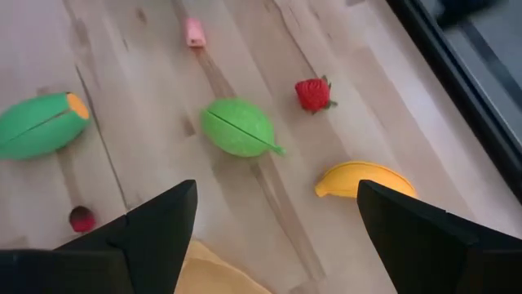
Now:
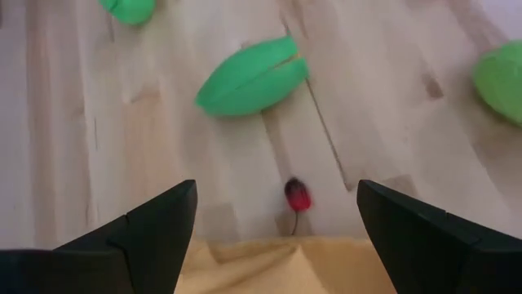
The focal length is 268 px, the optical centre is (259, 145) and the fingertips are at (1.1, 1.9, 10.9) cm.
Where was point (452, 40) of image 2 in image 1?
[201, 92]
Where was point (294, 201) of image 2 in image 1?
[77, 227]
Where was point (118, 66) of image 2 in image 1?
out of view
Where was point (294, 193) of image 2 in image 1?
[76, 220]
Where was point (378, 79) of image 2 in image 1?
[151, 121]
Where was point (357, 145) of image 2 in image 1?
[134, 173]
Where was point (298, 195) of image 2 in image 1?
[81, 220]
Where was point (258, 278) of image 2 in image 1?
out of view
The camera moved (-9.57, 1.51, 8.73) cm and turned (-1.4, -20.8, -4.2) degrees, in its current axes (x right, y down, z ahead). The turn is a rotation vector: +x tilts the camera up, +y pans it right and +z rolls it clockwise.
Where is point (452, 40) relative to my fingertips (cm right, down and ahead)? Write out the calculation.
Match in image 1: (201, 92)
Lens distortion: small
Without the rotation = (201, 92) rotated by (1.4, 20.8, 4.2) degrees = (304, 85)
Disparity in x = 304 - 452 = -148 px
Pixels from centre = 304 - 259 = 45 px
Depth = (focal length · move right - pixels from centre · move ahead) / disparity = (268 · (-9.57) - 45 · 8.73) / (-148) = (-2564.76 - 392.85) / (-148) = -2957.61 / (-148) = 20.0 cm
Right of the camera ≈ 14.6 cm
Down from the camera ≈ -7.9 cm
From the fingertips = (right, down, depth) - fingertips = (14.6, -7.9, 20.0) - (1.1, 1.9, 10.9) = (13.5, -9.8, 9.1) cm
Is that point where the fingertips would close? no
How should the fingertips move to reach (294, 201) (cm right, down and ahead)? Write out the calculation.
Match in image 1: (77, 227)
Lens distortion: small
Without the rotation = (77, 227) rotated by (1.4, 20.8, 4.2) degrees = (192, 200)
Disparity in x = 192 - 294 = -102 px
Pixels from centre = 192 - 259 = -67 px
Depth = (focal length · move right - pixels from centre · move ahead) / disparity = (268 · (-9.57) - (-67) · 8.73) / (-102) = (-2564.76 - (-584.91)) / (-102) = -1979.85 / (-102) = 19.4 cm
Right of the camera = (x - centre x) · depth / focal length = (294 - 259) · 19.4 / 268 = 2.5 cm
Down from the camera = (y - centre y) · depth / focal length = (201 - 145) · 19.4 / 268 = 4.1 cm
From the fingertips = (right, down, depth) - fingertips = (2.5, 4.1, 19.4) - (1.1, 1.9, 10.9) = (1.4, 2.2, 8.5) cm
Is that point where the fingertips would close? no
